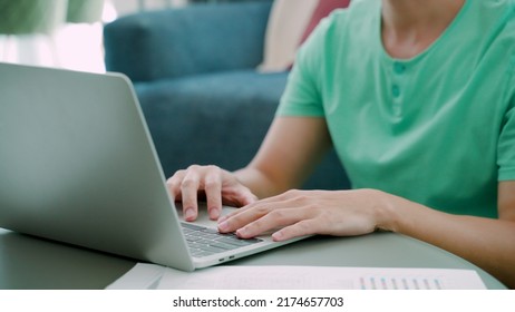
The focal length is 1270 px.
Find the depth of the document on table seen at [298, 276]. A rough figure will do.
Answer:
102 centimetres
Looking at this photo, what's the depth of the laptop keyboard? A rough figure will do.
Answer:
110 centimetres
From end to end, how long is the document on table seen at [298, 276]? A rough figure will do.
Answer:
29 centimetres
